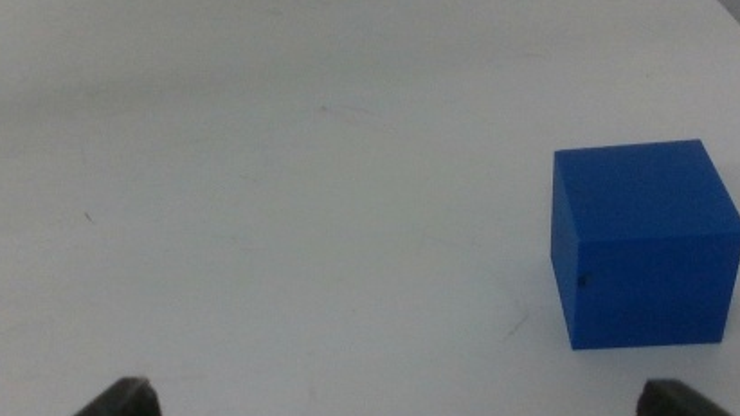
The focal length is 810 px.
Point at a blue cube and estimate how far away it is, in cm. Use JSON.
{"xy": [649, 231], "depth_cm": 25.6}
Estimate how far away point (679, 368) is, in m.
0.276
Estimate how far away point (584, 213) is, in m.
0.267
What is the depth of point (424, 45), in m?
0.478
